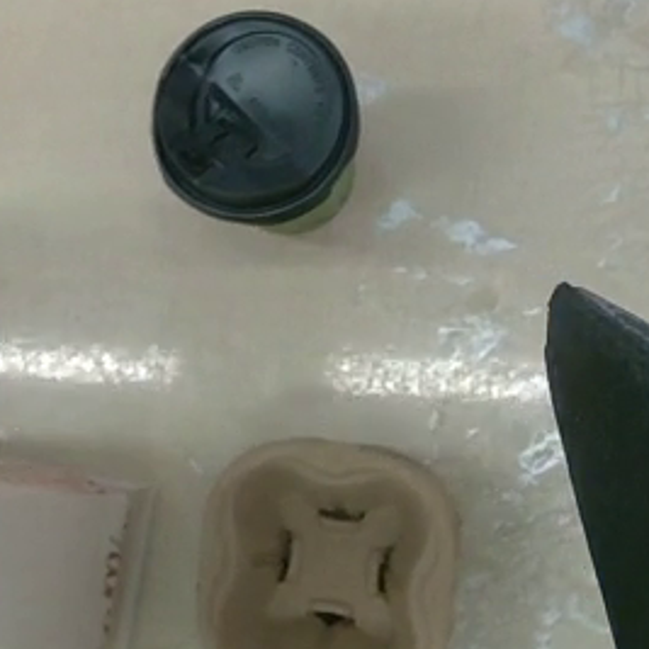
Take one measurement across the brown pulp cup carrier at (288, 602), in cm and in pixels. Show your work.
Real size ≈ 10.3 cm
Edges: (201, 596), (450, 615)
Size in the image = √((450 − 201)² + (615 − 596)²) = 250 px
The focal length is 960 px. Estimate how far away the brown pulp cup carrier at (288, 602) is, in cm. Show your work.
Depth = focal length × real size / size in the image = 960 × 10.3 / 250 = 39.6 cm
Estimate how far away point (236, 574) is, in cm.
40.6
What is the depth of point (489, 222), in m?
0.481
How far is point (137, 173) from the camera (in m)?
0.524
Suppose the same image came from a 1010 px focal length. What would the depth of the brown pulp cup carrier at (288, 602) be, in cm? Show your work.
Depth = focal length × real size / size in the image = 1010 × 10.3 / 250 = 41.6 cm
